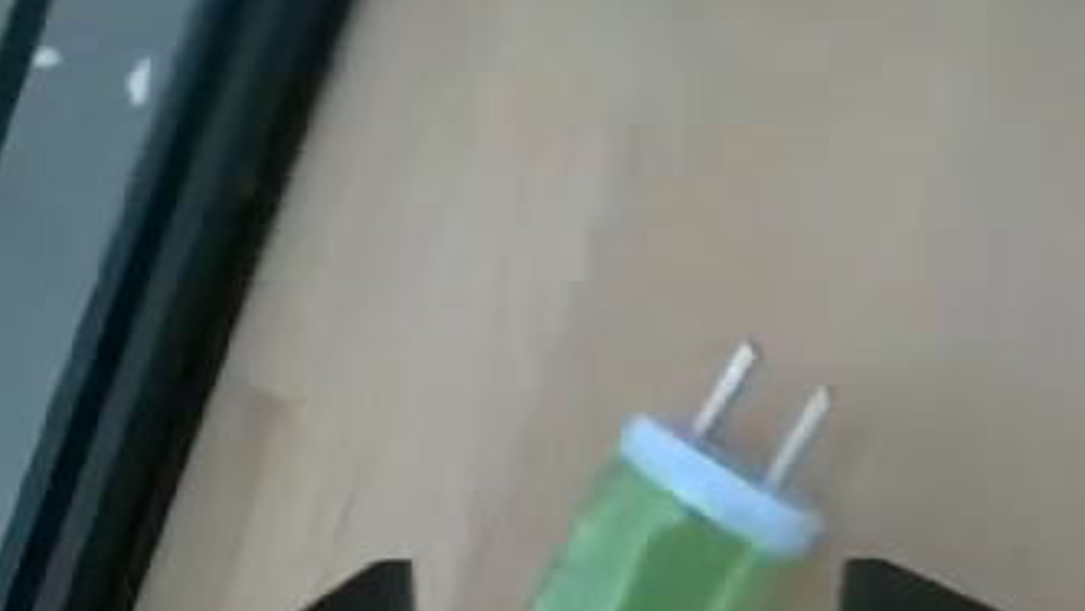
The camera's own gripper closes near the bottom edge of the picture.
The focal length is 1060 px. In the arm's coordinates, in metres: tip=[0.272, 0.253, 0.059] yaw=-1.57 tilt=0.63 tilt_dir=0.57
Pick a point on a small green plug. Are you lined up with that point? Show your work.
Small green plug: at (665, 570)
Going straight down, the gripper lands at: (688, 594)
Offset right in the image ≈ -0.003 m
Offset up in the image ≈ 0.003 m
Image right, in the arm's axes = (cos(yaw), sin(yaw)) = (cos(-1.57), sin(-1.57)) = (0.001, -1.000)
Image up, in the arm's axes = (-sin(yaw), cos(yaw)) = (1.000, 0.001)
Move = offset right × image right + offset up × image up = -0.003 × (0.001, -1.000) + 0.003 × (1.000, 0.001) = (0.003, 0.003) m
New position = tip + move = (0.272, 0.253) + (0.003, 0.003) = (0.275, 0.256) m
Distance to move = √(0.003² + 0.003²) = 0.004 m
Lined up (within 0.02 m)? 0.004 < 0.02, so yes
